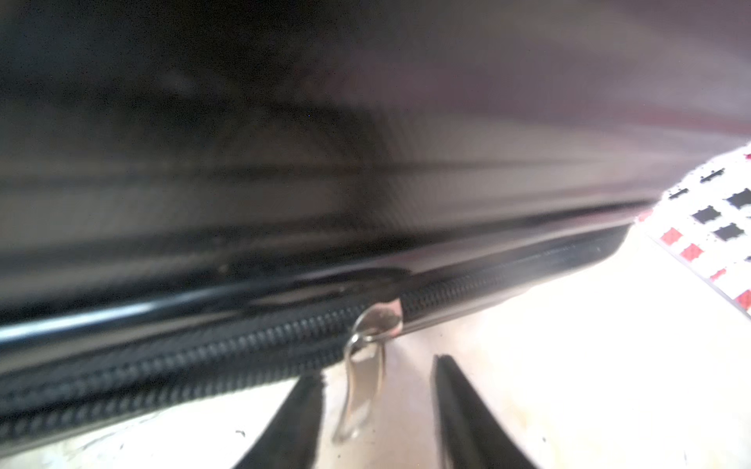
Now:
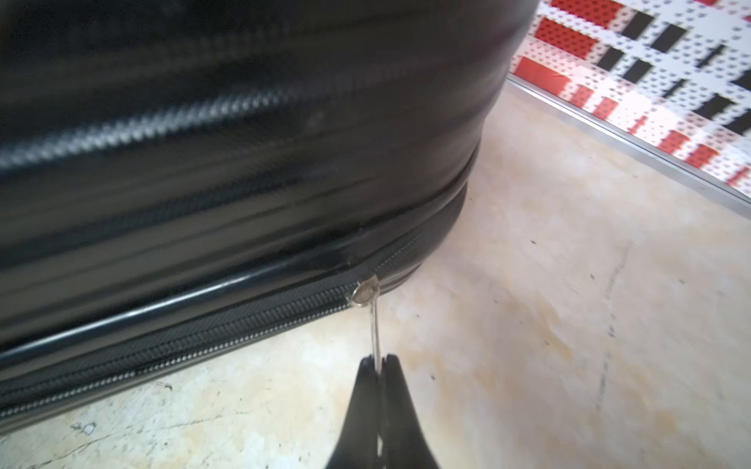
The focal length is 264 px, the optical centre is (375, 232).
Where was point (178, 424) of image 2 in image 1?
out of view
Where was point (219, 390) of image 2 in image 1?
hidden
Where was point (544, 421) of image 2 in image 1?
out of view
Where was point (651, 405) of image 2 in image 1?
out of view
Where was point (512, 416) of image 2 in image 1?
out of view
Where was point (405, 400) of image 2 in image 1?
on the gripper
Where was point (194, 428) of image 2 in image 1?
out of view
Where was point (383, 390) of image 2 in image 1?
on the gripper
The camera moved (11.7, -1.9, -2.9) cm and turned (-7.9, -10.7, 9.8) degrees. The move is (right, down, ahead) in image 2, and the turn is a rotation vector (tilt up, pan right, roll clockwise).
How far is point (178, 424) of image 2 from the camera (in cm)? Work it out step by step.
Same point in image 1: out of view, so can't triangulate
Estimated depth ≈ 17.2 cm
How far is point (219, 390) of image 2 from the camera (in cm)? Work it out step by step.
Same point in image 1: hidden, so can't triangulate
Estimated depth ≈ 18.1 cm
